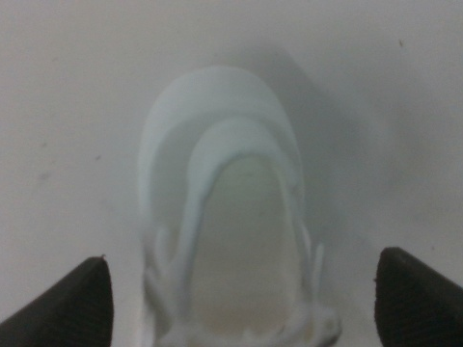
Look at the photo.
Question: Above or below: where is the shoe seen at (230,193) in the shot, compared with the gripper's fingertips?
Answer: In the shot, the shoe seen at (230,193) is above the gripper's fingertips.

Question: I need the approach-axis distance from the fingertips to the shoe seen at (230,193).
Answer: Around 0.9 in to go.

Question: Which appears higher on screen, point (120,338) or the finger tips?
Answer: In the image, the finger tips appear higher than point (120,338).

